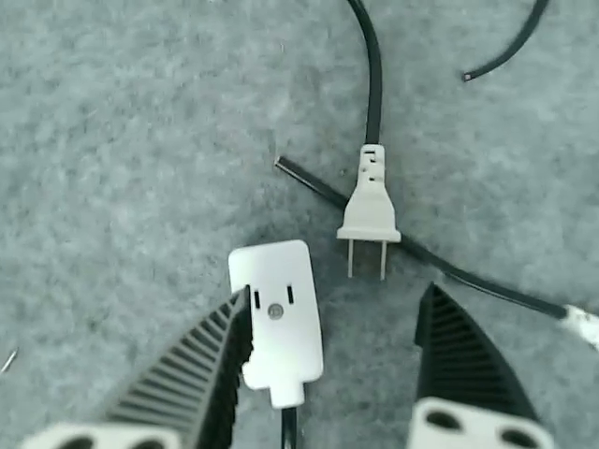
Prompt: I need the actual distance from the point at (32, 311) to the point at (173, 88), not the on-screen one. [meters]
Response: Around 0.102 meters.

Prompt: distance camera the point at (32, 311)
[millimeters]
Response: The point at (32, 311) sits about 166 millimeters away.

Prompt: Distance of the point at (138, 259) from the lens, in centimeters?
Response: I'd say 16.6 centimeters.

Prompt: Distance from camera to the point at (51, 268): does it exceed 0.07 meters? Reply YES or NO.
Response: YES

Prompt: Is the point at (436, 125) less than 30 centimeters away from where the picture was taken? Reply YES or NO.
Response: YES

